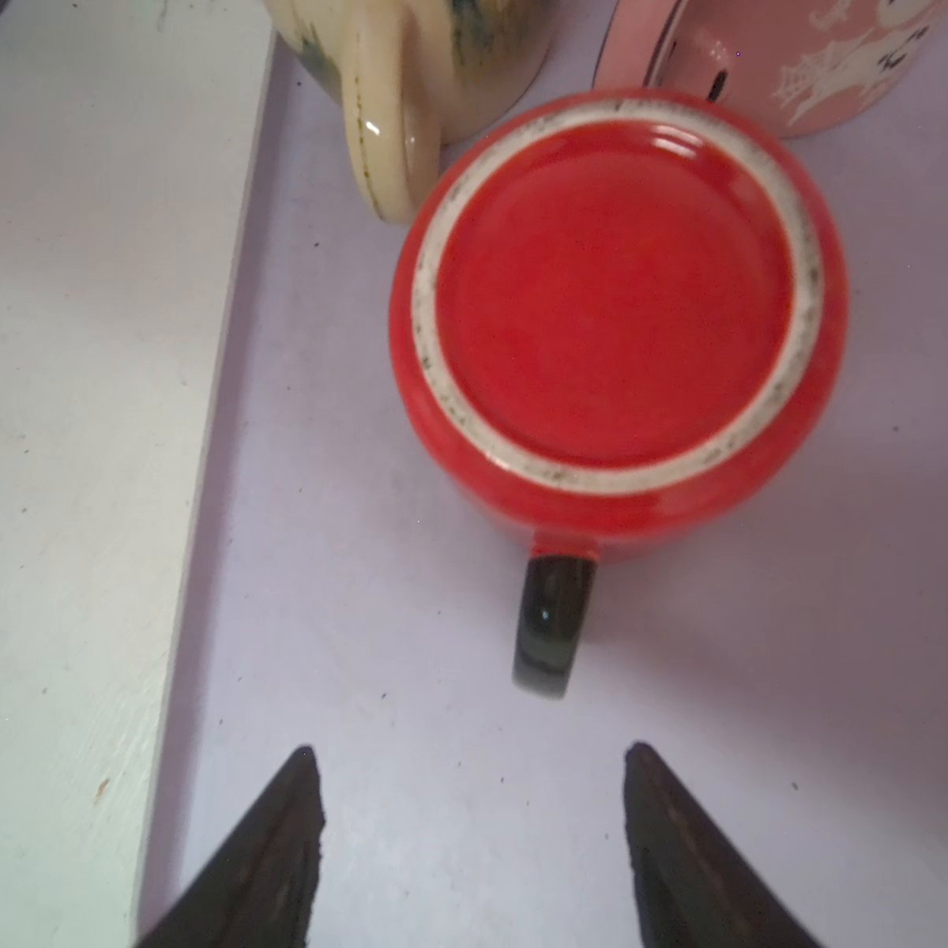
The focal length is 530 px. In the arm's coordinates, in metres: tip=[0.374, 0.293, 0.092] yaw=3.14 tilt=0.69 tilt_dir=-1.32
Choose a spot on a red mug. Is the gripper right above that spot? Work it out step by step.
Red mug: pixel (621, 298)
Spot straight below the gripper: (505, 692)
Error right in the image ≈ 0.033 m
Error up in the image ≈ 0.079 m
Image right, in the arm's axes = (cos(yaw), sin(yaw)) = (cos(3.14), sin(3.14)) = (-1.000, 0.002)
Image up, in the arm's axes = (-sin(yaw), cos(yaw)) = (-0.002, -1.000)
Move = error right · image right + error up · image up = 0.033 · (-1.000, 0.002) + 0.079 · (-0.002, -1.000) = (-0.033, -0.079) m
New position = tip + move = (0.374, 0.293) + (-0.033, -0.079) = (0.341, 0.214) m
Length of the move = √((-0.033)² + (-0.079)²) = 0.086 m
Lined up (within 0.02 m)? 0.086 ≥ 0.02, so no
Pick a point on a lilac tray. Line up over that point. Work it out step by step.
Lilac tray: pixel (868, 656)
Spot straight below the gripper: (505, 692)
Error right in the image ≈ 0.103 m
Error up in the image ≈ 0.012 m
Image right, in the arm's axes = (cos(yaw), sin(yaw)) = (cos(3.14), sin(3.14)) = (-1.000, 0.002)
Image up, in the arm's axes = (-sin(yaw), cos(yaw)) = (-0.002, -1.000)
Move = error right · image right + error up · image up = 0.103 · (-1.000, 0.002) + 0.012 · (-0.002, -1.000) = (-0.103, -0.012) m
New position = tip + move = (0.374, 0.293) + (-0.103, -0.012) = (0.271, 0.281) m
Length of the move = √((-0.103)² + (-0.012)²) = 0.104 m
Lined up before the move (within 0.02 m)? 0.104 ≥ 0.02, so no
